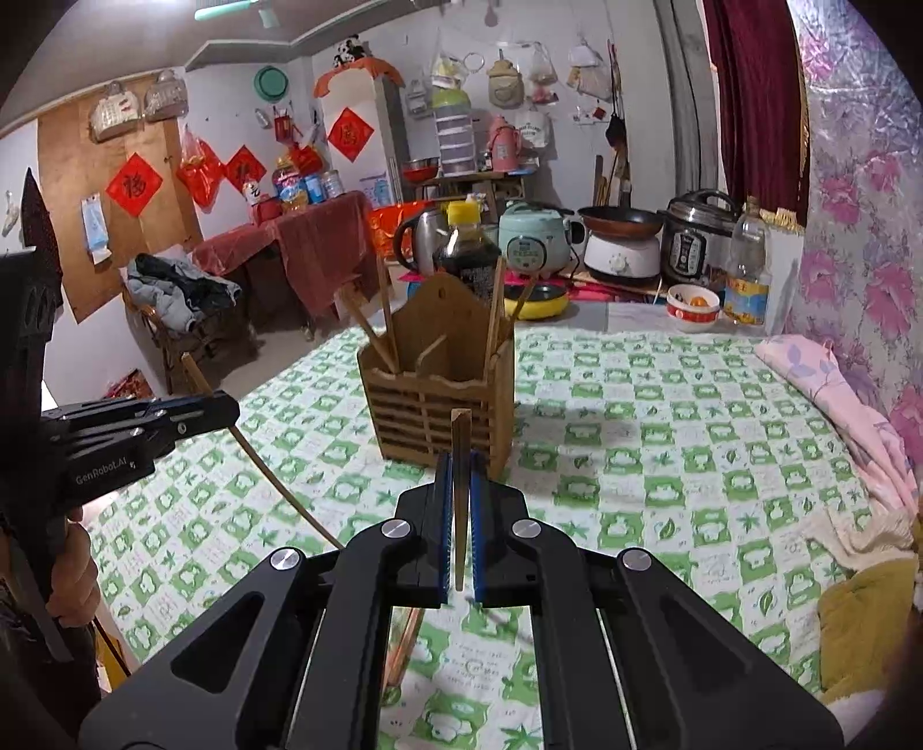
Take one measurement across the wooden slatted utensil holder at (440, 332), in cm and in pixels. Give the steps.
Real span ≈ 20.0 cm
Edges: (434, 465), (437, 273)
Span in pixels = √((437 − 434)² + (465 − 273)²) = 192 px
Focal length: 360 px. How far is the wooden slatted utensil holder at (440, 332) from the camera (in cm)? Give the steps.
Distance = focal length × real span ÷ span in pixels = 360 × 20.0 ÷ 192 = 37.5 cm
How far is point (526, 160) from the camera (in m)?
2.017
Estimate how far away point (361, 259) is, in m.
2.193
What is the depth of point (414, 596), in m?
0.063
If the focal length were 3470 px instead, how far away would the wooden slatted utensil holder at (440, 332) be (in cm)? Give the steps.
Distance = focal length × real span ÷ span in pixels = 3470 × 20.0 ÷ 192 = 361.5 cm
